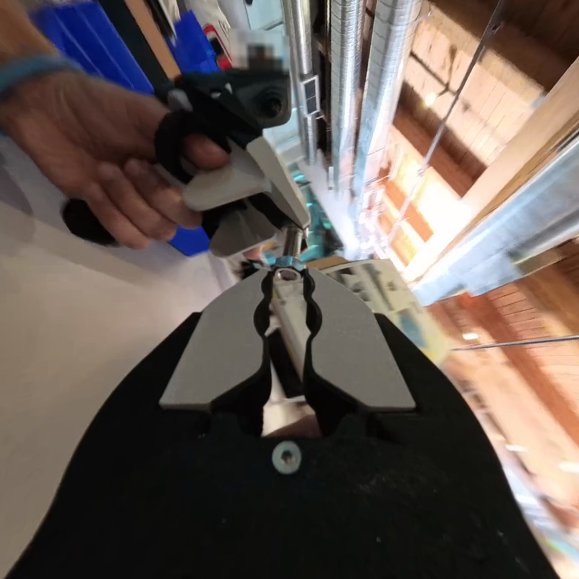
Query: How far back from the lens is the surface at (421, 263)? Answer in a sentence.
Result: The z-distance from the camera to the surface at (421, 263) is 4.04 m.
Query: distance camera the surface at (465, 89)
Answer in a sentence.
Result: Measured from the camera, the surface at (465, 89) is 2.63 m away.
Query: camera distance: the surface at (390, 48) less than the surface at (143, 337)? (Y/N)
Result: N
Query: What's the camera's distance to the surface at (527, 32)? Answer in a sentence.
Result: Seen from the camera, the surface at (527, 32) lies at a depth of 1.96 m.
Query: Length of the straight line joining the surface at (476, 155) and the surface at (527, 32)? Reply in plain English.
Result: Straight-line distance, the surface at (476, 155) to the surface at (527, 32): 1.08 m.
